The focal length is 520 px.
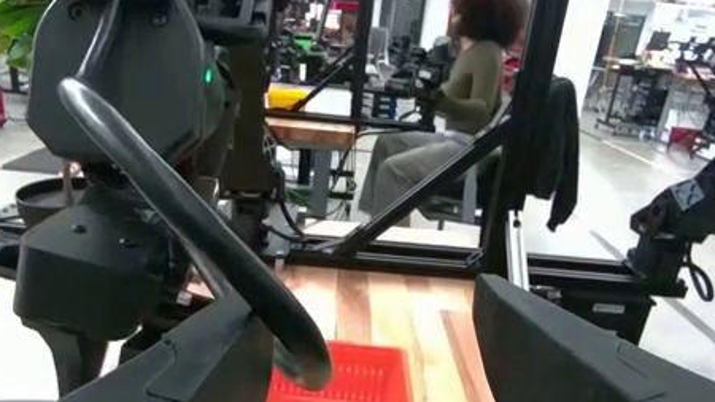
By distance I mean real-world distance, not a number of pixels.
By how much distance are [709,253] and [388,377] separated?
3.739 m

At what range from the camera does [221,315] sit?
0.082 m

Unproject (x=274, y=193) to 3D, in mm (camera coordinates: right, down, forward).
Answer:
(-119, -11, 730)

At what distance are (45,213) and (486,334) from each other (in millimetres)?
642

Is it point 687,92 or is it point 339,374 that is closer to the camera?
point 339,374

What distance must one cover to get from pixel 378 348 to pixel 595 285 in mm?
446

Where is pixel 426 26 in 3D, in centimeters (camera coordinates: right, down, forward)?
(56.0, -142.8, 426.1)

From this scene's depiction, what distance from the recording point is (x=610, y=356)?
7.0 cm

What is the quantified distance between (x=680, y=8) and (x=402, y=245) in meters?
5.307

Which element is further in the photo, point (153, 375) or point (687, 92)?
point (687, 92)

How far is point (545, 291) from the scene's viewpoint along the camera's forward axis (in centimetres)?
75.5

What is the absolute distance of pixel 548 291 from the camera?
2.482 feet

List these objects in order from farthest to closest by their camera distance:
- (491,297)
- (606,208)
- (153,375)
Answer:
(606,208) > (491,297) > (153,375)

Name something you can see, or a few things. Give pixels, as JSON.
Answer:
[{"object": "person", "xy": [463, 80]}]

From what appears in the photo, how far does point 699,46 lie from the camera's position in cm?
487.0

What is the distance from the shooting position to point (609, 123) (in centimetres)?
540.1

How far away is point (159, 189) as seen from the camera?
0.082 m

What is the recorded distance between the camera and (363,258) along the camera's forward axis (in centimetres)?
74.6
